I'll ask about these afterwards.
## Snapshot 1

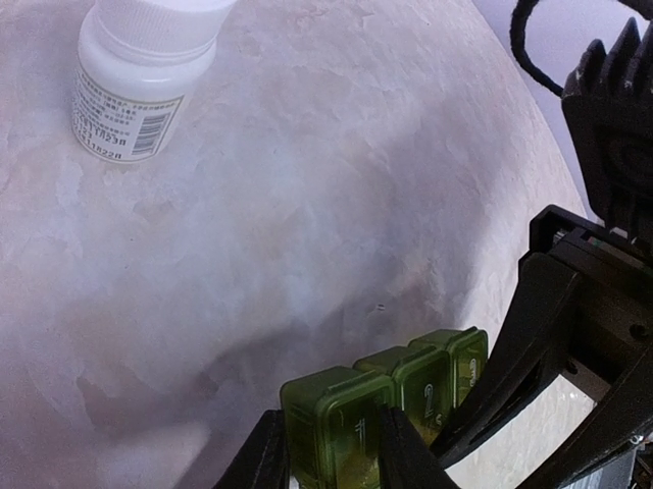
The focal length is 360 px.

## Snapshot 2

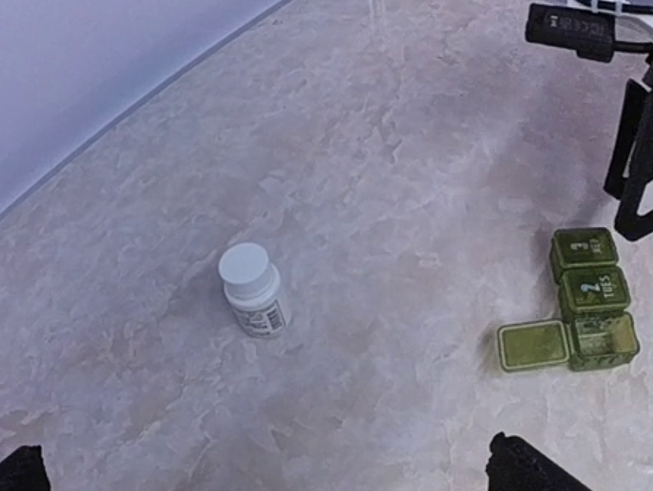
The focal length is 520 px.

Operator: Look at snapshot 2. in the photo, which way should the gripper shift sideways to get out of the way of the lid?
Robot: left
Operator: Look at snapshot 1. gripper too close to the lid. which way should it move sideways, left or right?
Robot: right
